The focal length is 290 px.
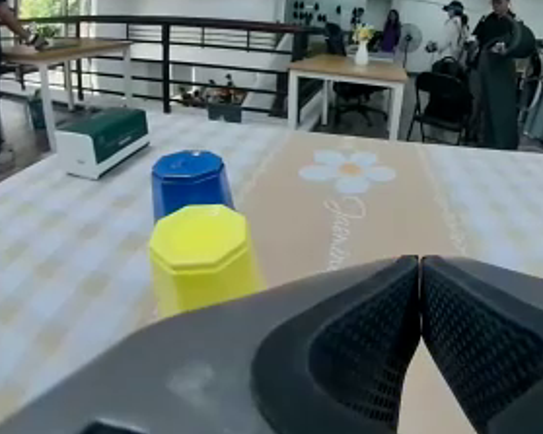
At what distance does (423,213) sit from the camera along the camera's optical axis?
404mm

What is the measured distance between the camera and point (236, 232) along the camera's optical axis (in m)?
0.15

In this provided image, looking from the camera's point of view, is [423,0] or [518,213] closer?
[518,213]

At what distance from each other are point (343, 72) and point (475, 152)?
1.33 meters

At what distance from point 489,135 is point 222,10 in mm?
4963

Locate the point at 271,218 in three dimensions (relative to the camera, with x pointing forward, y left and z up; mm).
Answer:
(425, 0, -3)

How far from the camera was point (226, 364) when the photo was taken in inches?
2.74

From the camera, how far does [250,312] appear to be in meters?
0.09

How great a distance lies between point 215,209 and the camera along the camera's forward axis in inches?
6.58

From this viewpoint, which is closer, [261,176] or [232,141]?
[261,176]

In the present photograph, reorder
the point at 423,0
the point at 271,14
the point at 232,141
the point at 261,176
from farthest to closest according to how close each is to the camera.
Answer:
the point at 271,14 > the point at 423,0 > the point at 232,141 > the point at 261,176

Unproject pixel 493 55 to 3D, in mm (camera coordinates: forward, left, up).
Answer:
(672, -699, 512)

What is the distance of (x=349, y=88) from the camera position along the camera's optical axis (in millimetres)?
2884

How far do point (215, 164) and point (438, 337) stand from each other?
0.564 ft

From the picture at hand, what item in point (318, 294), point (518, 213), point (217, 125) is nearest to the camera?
point (318, 294)

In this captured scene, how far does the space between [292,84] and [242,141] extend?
1.33m

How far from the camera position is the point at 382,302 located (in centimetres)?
9.1

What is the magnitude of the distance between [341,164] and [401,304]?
18.89 inches

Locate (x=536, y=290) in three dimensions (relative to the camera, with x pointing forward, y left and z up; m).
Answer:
(0.064, -0.069, -0.028)

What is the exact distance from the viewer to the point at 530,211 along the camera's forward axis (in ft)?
1.18

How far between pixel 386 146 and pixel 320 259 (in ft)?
1.26

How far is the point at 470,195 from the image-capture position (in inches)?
16.68
